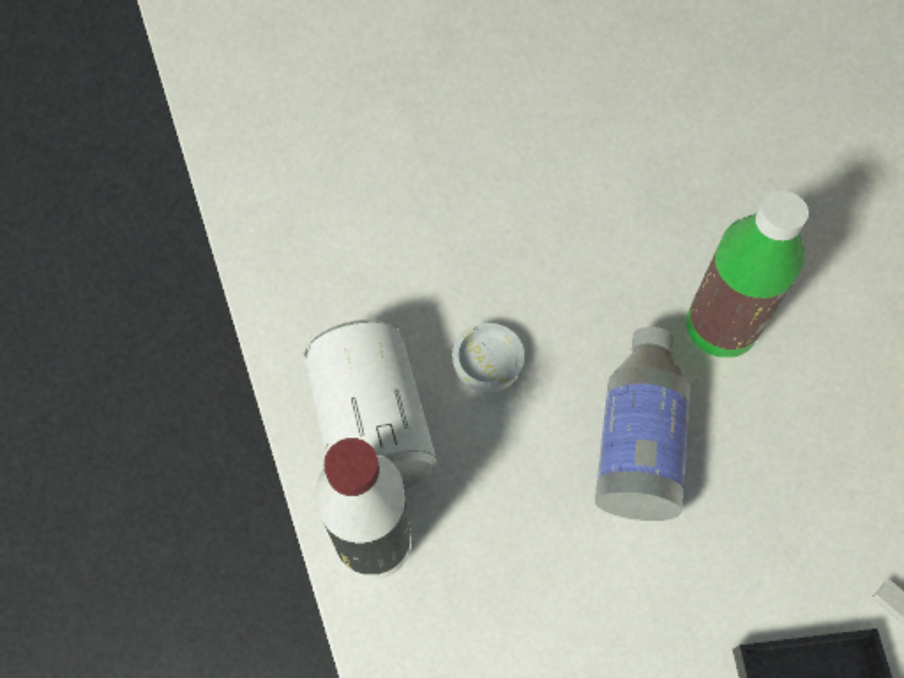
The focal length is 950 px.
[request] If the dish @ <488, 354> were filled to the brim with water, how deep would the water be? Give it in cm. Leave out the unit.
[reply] 1.2
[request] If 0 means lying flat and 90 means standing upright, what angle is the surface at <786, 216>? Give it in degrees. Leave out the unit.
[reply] 0
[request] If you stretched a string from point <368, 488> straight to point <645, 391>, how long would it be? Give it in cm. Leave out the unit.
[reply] 23.2
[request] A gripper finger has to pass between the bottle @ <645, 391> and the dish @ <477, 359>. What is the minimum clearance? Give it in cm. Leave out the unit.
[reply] 6.5
